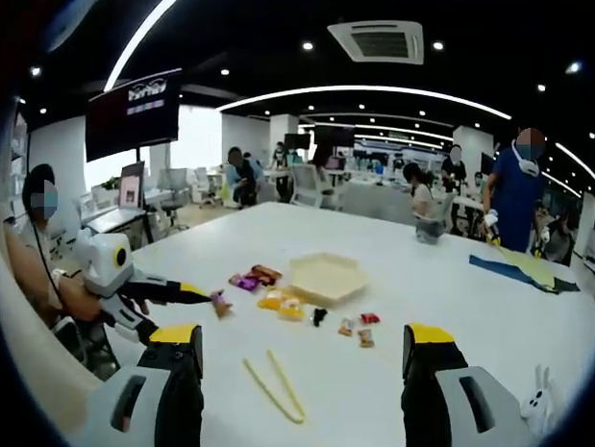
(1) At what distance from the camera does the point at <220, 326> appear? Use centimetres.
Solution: 35
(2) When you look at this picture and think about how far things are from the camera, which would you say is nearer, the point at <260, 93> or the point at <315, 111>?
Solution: point at <260, 93>
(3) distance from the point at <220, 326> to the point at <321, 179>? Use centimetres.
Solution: 195
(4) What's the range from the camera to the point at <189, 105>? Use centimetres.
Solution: 414
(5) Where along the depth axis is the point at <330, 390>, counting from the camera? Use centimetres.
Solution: 22
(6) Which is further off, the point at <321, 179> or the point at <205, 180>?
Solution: point at <205, 180>
